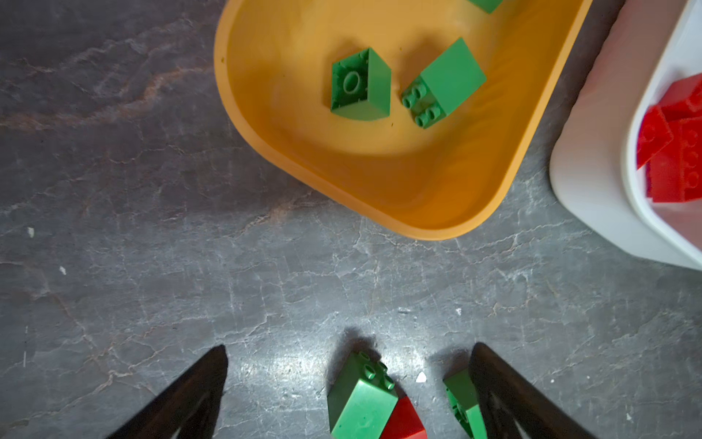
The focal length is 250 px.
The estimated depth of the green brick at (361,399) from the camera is 0.16 m.
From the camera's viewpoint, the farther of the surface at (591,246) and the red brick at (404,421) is the surface at (591,246).
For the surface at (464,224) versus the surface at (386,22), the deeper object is the surface at (386,22).
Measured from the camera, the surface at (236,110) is 0.11 m away.
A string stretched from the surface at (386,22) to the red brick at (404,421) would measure 0.28 m.
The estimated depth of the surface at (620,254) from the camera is 0.23 m.
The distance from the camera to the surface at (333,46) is 0.18 m.
